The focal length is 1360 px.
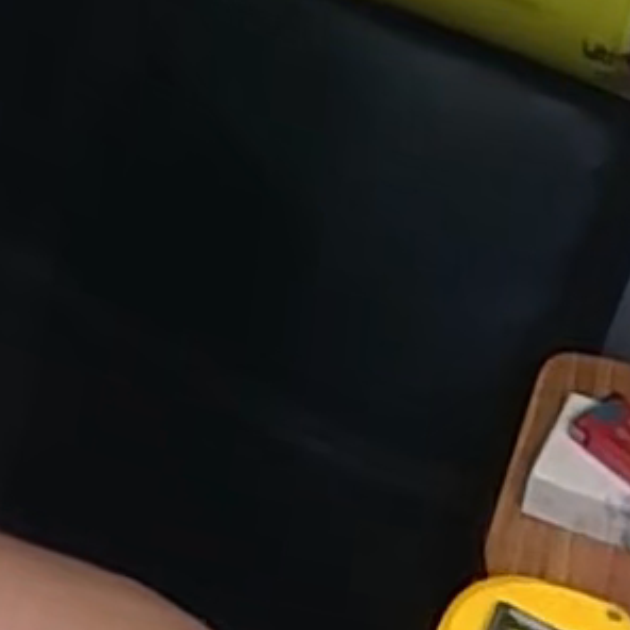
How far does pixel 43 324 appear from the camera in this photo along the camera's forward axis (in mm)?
914

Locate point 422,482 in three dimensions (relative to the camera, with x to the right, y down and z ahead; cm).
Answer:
(6.5, 10.1, 81.7)

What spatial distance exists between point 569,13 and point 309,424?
11.36 inches

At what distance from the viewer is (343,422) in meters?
0.824

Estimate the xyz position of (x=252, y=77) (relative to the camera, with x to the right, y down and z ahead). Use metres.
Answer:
(-0.039, -0.155, 0.911)

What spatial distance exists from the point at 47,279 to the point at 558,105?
14.41 inches

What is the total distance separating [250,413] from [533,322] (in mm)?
187

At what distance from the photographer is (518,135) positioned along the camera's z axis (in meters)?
0.777

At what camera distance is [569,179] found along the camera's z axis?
76.8cm

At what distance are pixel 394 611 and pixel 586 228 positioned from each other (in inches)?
11.39

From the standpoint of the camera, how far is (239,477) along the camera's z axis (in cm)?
88.1

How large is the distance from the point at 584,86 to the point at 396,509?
28.5 cm

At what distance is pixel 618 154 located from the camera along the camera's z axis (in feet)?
2.403

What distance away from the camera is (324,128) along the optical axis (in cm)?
89.5

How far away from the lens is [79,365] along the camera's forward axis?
35.82 inches

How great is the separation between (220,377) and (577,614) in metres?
0.435

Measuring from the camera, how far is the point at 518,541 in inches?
21.29

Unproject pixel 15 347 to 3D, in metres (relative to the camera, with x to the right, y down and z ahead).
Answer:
(-0.195, 0.023, 0.925)
